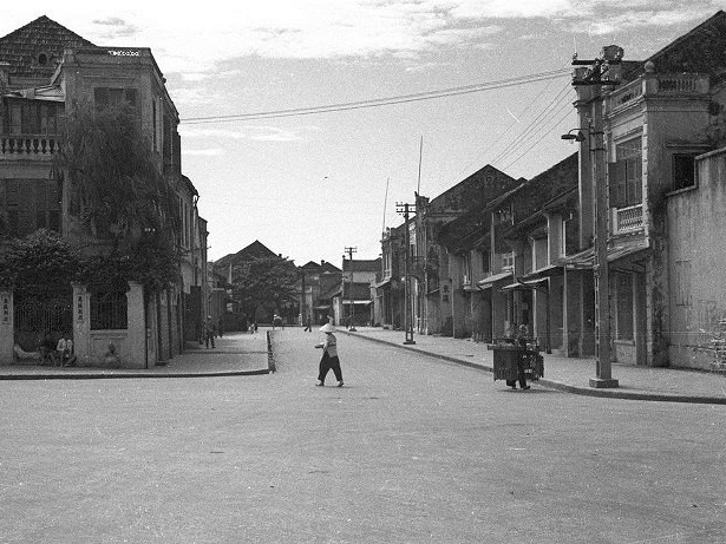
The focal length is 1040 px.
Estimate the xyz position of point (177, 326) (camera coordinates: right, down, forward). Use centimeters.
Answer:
(-750, 220, 4213)

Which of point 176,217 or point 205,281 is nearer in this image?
point 176,217

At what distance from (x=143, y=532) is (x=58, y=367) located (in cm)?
2426

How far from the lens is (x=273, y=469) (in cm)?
1084

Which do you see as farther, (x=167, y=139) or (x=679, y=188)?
(x=167, y=139)

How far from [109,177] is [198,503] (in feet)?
78.7

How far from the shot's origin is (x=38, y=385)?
24.9m

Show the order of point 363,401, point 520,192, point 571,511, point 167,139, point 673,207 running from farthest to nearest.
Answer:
point 520,192 → point 167,139 → point 673,207 → point 363,401 → point 571,511

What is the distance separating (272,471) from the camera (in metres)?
10.7

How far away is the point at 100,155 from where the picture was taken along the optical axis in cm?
3130

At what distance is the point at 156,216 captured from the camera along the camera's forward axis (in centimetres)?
3218

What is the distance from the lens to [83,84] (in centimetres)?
3343

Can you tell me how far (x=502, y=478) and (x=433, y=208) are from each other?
6571cm

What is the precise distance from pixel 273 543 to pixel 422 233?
231 ft

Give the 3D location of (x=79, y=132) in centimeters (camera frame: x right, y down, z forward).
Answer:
(-855, -420, 3140)

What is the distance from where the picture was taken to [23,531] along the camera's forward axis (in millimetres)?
7818

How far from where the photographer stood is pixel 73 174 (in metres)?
31.8

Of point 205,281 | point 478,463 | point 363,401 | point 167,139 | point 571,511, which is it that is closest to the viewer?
point 571,511

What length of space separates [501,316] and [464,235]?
711 inches

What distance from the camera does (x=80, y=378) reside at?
27.7 meters

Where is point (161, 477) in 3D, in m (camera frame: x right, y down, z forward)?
(-2.00, 2.03, 10.31)

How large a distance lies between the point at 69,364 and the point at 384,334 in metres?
47.8

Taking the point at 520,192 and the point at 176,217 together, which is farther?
the point at 520,192
